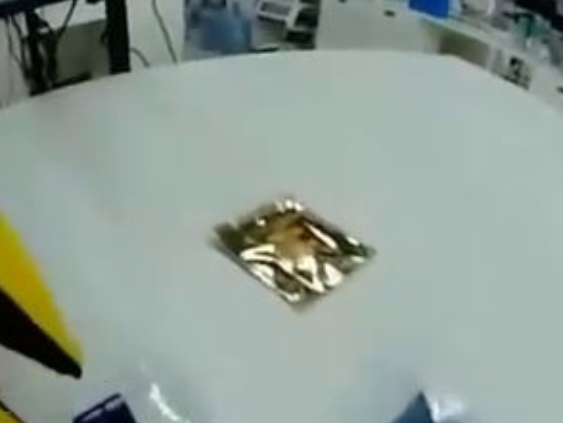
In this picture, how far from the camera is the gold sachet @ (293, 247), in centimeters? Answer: 20.3 cm.
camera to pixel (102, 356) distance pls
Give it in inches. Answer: 5.3 in.
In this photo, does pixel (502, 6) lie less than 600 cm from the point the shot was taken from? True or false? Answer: True.
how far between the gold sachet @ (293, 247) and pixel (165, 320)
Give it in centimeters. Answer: 7.7 cm.
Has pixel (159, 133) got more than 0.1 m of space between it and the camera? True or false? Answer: True.
